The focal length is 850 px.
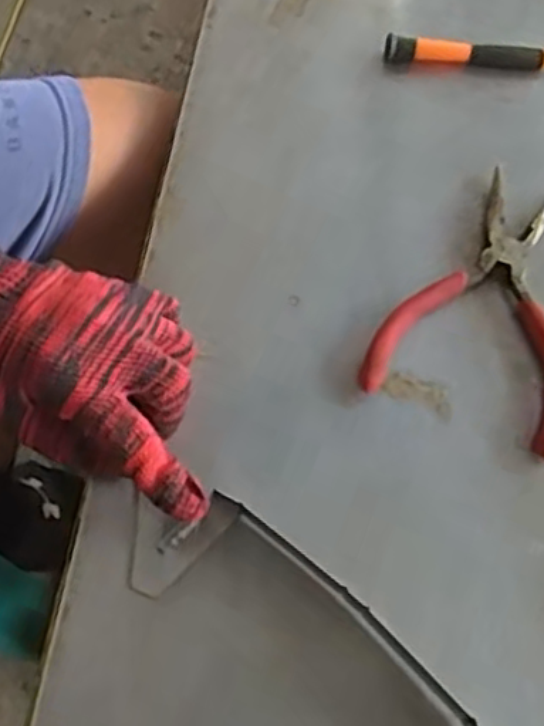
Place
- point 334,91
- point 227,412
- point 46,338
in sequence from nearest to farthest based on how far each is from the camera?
point 46,338
point 227,412
point 334,91

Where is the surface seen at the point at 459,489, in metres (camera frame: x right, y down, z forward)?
(0.088, 0.059, 0.421)

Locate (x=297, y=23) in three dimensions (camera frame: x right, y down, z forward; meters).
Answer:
(0.017, -0.215, 0.528)

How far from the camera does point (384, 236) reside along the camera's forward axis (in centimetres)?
46.7

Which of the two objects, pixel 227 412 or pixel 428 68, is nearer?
pixel 227 412

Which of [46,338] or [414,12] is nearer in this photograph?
[46,338]

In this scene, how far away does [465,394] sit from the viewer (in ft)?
1.432

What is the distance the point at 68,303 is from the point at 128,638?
0.154 meters

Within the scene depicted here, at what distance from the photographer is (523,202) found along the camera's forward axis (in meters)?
0.472

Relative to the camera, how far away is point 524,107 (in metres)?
0.498

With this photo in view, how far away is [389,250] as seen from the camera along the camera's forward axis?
463 millimetres

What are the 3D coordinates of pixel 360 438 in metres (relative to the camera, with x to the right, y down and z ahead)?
(0.043, 0.036, 0.429)

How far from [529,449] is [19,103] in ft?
1.111

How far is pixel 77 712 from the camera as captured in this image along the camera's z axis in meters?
0.381

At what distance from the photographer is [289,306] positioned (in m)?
0.456

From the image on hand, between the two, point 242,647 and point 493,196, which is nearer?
point 242,647

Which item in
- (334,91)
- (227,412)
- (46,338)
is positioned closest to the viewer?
(46,338)

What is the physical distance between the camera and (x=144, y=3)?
4.794 feet

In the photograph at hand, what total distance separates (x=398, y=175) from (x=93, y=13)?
1185 mm

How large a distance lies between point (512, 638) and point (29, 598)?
625 millimetres

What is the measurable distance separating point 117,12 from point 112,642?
1.331 metres

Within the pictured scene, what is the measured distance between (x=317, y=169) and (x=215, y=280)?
0.091m

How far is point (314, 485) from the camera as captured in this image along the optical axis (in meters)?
0.420
